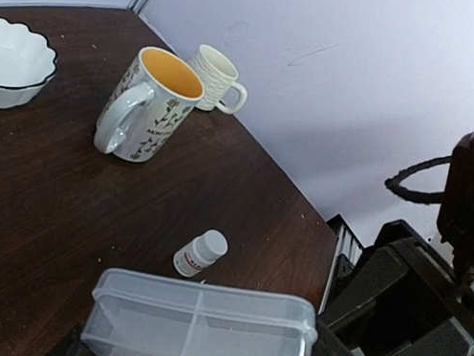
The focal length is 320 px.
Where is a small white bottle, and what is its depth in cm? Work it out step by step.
Position in the image: (200, 254)
Edge pixels: (192, 241), (208, 265)
Size in the image = sqrt((208 - 192)^2 + (265 - 241)^2) = 29 px
Actual size ≈ 3.0 cm
Distance from the camera = focal length * actual size / size in the image = 320 * 3.0 / 29 = 33.1 cm
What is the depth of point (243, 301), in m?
0.08
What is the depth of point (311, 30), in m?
0.58
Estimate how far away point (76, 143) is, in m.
0.36
